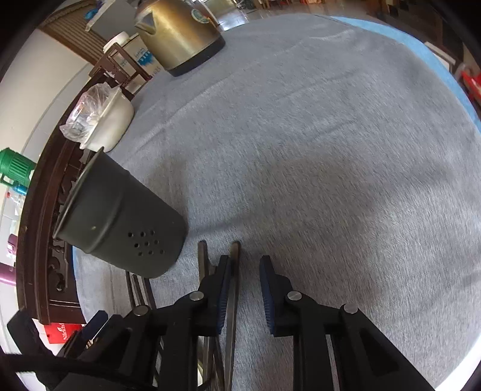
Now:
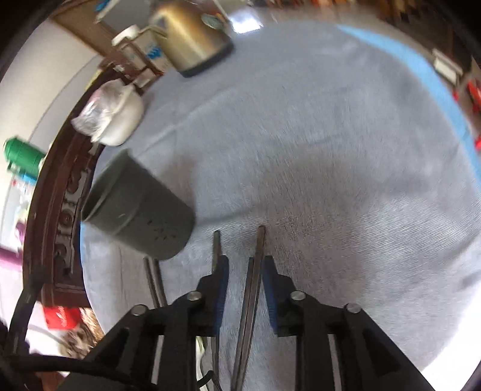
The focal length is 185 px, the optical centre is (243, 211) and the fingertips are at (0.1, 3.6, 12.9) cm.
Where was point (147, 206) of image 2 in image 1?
[125, 214]
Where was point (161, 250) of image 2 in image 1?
[148, 267]
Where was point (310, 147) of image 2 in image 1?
[320, 135]
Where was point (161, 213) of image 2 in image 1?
[144, 222]
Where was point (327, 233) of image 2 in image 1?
[351, 238]
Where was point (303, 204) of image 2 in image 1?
[319, 204]
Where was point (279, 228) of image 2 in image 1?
[291, 235]
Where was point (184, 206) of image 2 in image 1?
[173, 214]
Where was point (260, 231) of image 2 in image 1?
[267, 239]
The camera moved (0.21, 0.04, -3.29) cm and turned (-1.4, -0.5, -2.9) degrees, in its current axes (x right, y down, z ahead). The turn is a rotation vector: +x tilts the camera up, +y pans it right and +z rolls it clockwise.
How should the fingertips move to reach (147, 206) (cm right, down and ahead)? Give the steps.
In image 1: (125, 214)
Lens distortion: too large to triangulate
Depth ≈ 14.3 cm
Right of the camera ≈ -8.2 cm
Down from the camera ≈ -0.5 cm
Offset = (right, down, depth) - fingertips = (-8.2, -0.5, 14.3) - (0.1, 3.6, 12.9) = (-8.3, -4.1, 1.4) cm
Would the fingertips close on that exact spot? no
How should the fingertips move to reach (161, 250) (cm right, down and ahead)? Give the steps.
In image 1: (148, 267)
Lens distortion: too large to triangulate
Depth ≈ 17.4 cm
Right of the camera ≈ -8.4 cm
Down from the camera ≈ 4.0 cm
Offset = (right, down, depth) - fingertips = (-8.4, 4.0, 17.4) - (0.1, 3.6, 12.9) = (-8.5, 0.4, 4.5) cm
Would the fingertips close on that exact spot? no
